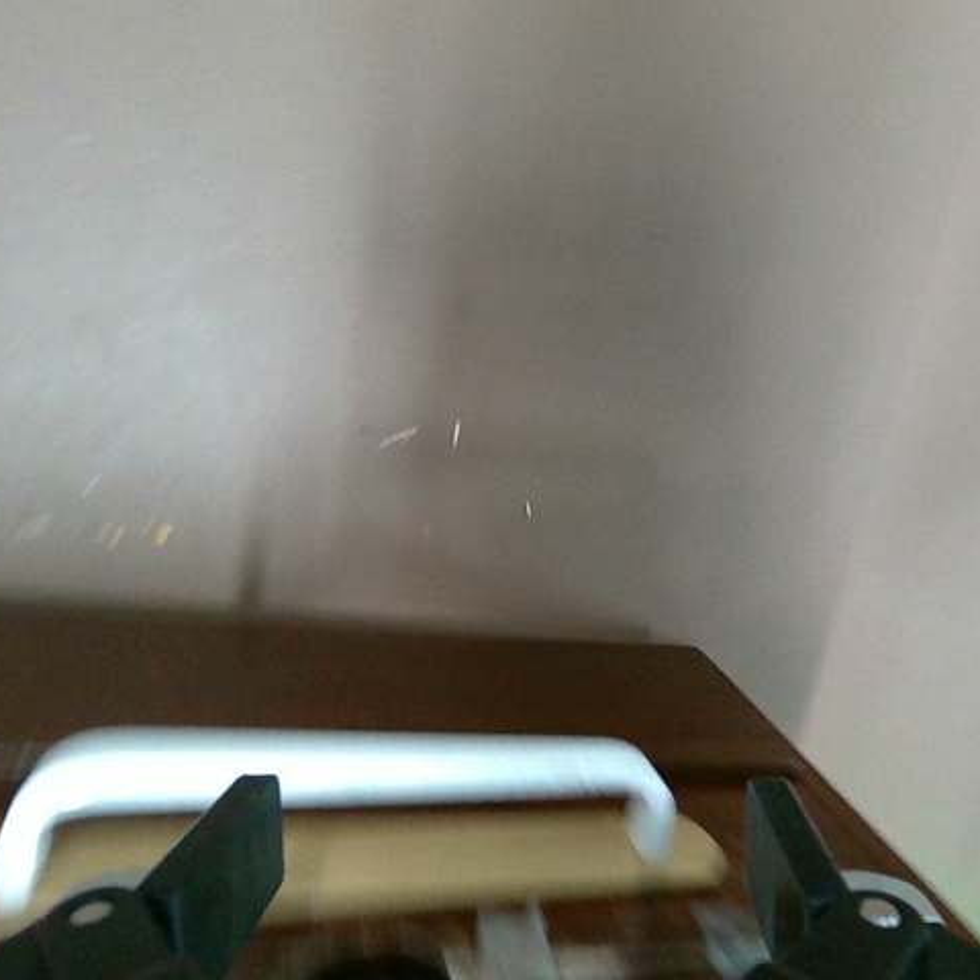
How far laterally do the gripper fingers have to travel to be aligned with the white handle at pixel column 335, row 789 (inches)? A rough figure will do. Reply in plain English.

About 2 inches left.

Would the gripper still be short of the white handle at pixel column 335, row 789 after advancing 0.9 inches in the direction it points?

Yes.

